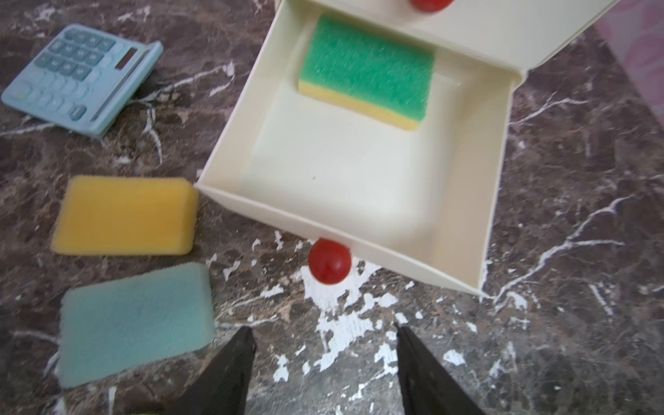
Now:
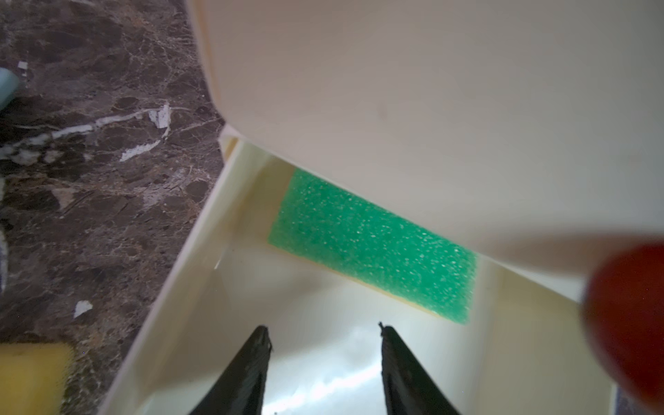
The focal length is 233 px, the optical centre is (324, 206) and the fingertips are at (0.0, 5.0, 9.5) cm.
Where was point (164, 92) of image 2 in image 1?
[229, 55]
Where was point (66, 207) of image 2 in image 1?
[185, 121]
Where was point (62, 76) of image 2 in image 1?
[175, 55]
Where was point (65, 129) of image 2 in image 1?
[180, 81]
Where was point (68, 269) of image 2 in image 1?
[190, 153]
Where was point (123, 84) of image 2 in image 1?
[206, 54]
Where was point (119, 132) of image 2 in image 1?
[207, 80]
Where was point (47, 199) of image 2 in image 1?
[176, 118]
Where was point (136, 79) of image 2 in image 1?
[213, 50]
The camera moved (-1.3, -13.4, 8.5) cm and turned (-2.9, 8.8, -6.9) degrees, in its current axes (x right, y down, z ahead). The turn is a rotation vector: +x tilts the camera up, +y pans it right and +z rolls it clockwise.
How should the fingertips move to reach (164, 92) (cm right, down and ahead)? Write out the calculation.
Same point in image 1: (229, 55)
Lens distortion: small, but non-square pixels can throw off triangulation
Depth ≈ 20.1 cm
Right of the camera ≈ -13.8 cm
Down from the camera ≈ -9.3 cm
Offset = (right, down, depth) - fingertips = (-13.8, -9.3, 20.1) - (0.0, 5.0, 9.5) = (-13.8, -14.3, 10.6) cm
If I closed now, would that point be between the fingertips? no
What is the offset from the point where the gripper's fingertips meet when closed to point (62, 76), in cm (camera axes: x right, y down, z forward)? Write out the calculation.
Same point in image 1: (175, 55)
Lens distortion: small, but non-square pixels can throw off triangulation
Depth ≈ 18.1 cm
Right of the camera ≈ -20.4 cm
Down from the camera ≈ -9.6 cm
Offset = (right, down, depth) - fingertips = (-20.4, -9.6, 18.1) - (0.0, 5.0, 9.5) = (-20.4, -14.6, 8.6) cm
If I closed now, would that point be between the fingertips? no
